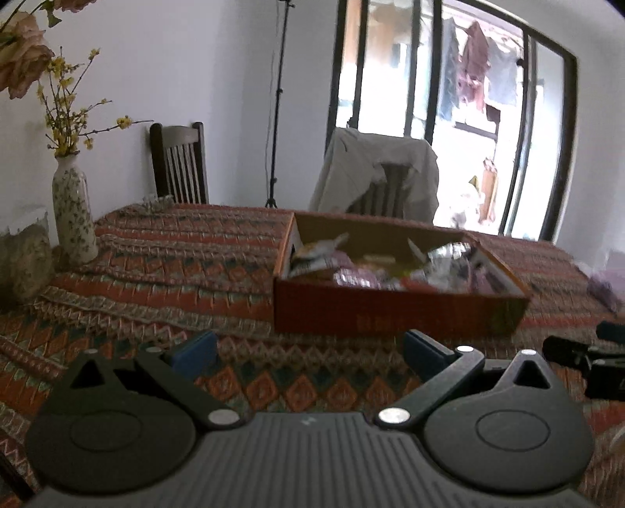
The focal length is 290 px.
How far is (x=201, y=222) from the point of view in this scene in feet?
2.012

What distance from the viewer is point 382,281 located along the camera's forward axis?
37.6 cm

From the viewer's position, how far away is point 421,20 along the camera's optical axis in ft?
5.022

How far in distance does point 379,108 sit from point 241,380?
2.121 metres

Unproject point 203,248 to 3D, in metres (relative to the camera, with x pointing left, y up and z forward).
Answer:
(0.191, 0.021, 0.500)

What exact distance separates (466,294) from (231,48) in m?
1.689

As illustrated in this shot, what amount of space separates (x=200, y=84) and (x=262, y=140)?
79.7 centimetres

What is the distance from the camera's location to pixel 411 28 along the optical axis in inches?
61.69

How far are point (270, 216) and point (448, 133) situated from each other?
3.482 m

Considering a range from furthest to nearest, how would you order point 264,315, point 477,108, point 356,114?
point 477,108 → point 356,114 → point 264,315

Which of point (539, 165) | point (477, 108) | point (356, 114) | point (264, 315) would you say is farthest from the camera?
point (477, 108)

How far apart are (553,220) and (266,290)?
3.008 metres

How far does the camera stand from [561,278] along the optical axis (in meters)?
0.516

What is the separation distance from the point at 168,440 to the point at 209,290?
1.149 ft

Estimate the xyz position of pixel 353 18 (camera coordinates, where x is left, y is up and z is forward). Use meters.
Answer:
(-0.311, 1.746, 1.564)

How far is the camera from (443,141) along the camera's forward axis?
322.4 centimetres

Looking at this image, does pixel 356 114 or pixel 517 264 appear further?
pixel 356 114

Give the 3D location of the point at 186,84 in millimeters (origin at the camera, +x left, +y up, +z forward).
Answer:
(482, 684, 912)

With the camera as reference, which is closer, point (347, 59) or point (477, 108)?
point (347, 59)

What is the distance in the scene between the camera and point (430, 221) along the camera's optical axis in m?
1.232

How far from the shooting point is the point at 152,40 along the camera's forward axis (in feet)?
1.976

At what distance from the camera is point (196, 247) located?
19.57 inches

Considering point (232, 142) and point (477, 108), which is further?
point (477, 108)
